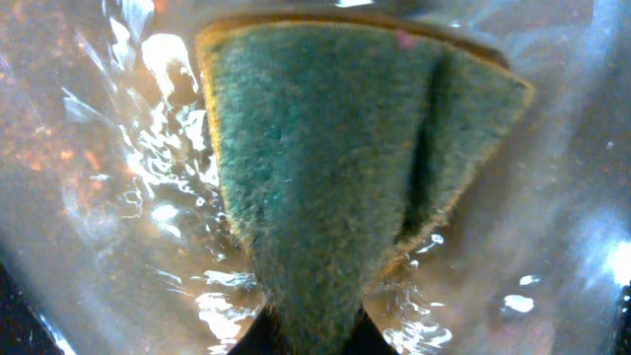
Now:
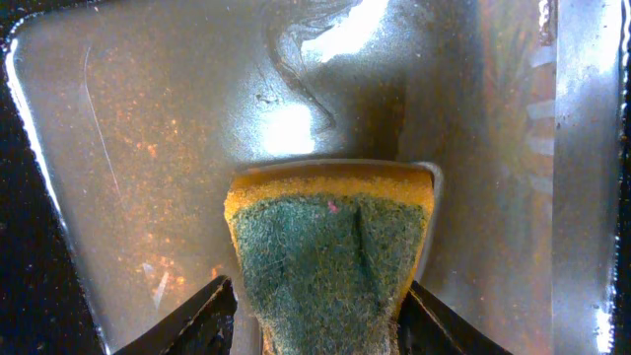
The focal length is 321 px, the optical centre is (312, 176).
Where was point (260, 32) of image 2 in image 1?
out of view
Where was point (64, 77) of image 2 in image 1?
out of view
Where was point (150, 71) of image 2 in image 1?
out of view
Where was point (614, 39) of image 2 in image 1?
out of view
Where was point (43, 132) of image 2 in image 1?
out of view
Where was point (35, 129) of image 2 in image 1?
out of view
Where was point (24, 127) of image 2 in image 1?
out of view
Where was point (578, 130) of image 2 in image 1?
out of view
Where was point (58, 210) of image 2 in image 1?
out of view
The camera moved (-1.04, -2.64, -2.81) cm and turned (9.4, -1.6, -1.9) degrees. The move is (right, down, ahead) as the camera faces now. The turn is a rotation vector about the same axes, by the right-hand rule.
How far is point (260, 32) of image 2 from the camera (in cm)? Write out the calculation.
Same point in image 1: out of view, so can't triangulate
Depth by eye ≈ 8.6 cm
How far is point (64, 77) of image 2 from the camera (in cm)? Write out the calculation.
Same point in image 1: out of view, so can't triangulate
Depth by eye ≈ 9.4 cm
